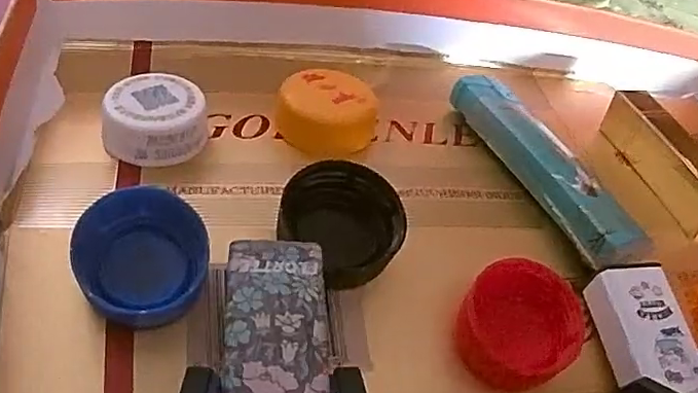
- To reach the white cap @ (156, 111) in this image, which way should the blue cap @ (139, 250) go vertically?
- up
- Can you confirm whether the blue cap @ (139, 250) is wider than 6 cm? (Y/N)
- N
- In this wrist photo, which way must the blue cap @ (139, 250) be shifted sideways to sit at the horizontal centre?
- right
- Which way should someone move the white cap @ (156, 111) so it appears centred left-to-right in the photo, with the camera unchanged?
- right
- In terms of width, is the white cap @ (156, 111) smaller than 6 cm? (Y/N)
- Y
